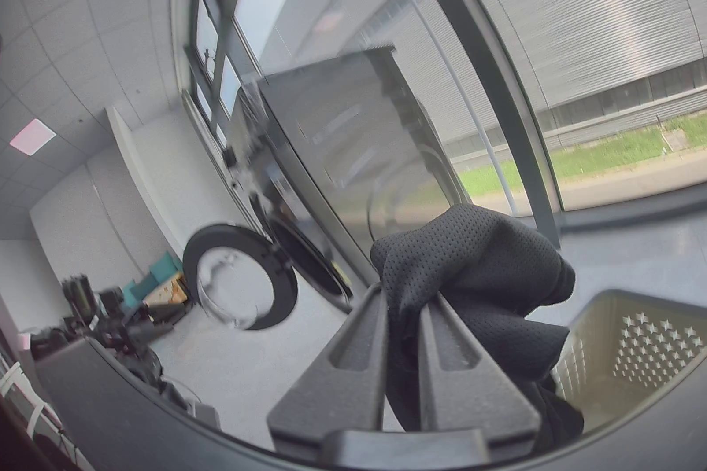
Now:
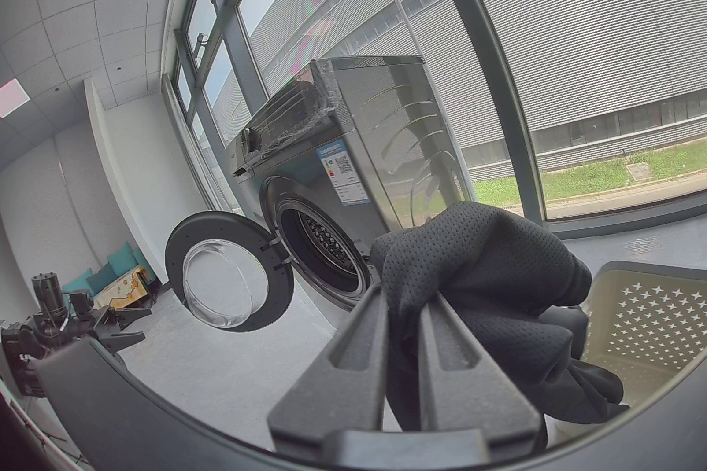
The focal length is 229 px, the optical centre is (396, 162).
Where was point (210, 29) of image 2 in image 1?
[215, 42]
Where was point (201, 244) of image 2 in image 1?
[210, 253]
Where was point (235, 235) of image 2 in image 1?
[237, 244]
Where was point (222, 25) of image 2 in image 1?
[223, 37]
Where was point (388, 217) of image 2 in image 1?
[336, 234]
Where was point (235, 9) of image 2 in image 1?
[232, 20]
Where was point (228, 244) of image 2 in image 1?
[233, 252]
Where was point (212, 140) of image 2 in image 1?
hidden
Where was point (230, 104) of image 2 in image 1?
hidden
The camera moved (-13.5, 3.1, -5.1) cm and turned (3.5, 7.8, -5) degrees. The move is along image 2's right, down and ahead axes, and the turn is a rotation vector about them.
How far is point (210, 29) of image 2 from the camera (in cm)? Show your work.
In image 1: (215, 42)
Lens distortion: too large to triangulate
Depth by eye: about 161.3 cm
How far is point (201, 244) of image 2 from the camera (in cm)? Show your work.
In image 1: (210, 253)
Lens distortion: too large to triangulate
Depth by eye: about 55.8 cm
